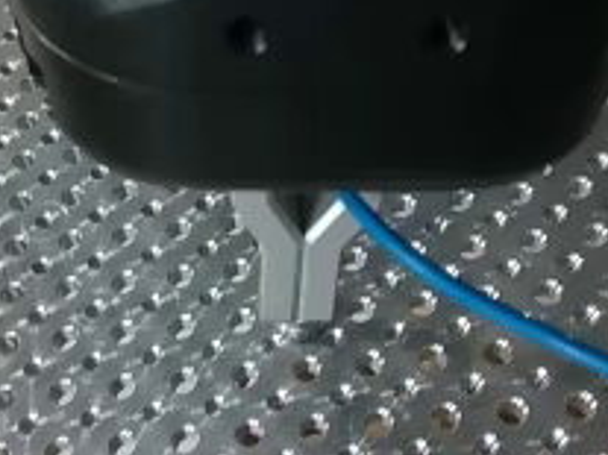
The depth of point [544, 435] is 272 mm.
The real-world distance between point [392, 371] and point [544, 435] is approximately 49 mm.
The camera is separated from point [54, 186] by 331 mm.
The estimated depth of point [392, 371] from the camera is 285 mm.
The estimated depth of point [591, 189] from the camera is 319 mm.
From the look of it, point [248, 265] is 309 mm from the camera.
Measured from the camera, point [27, 157] is 342 mm away.
The range from the camera to point [585, 292] is 297 mm.
